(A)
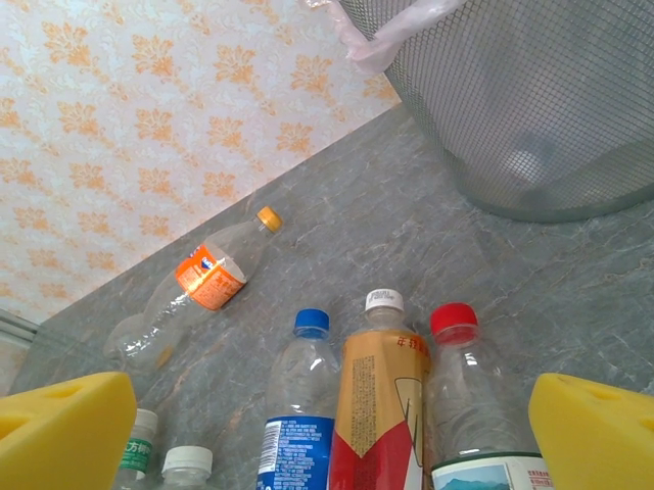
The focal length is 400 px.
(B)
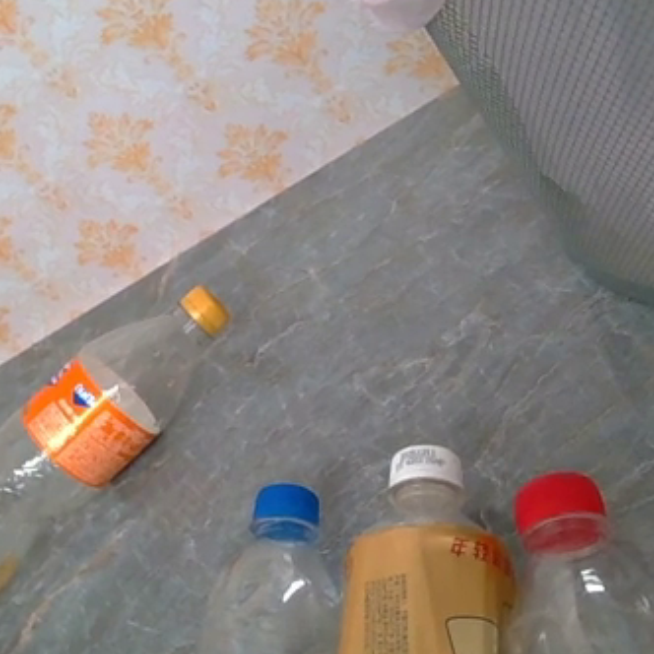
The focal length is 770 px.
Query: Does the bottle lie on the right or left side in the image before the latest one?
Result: left
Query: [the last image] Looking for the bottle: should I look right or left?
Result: left
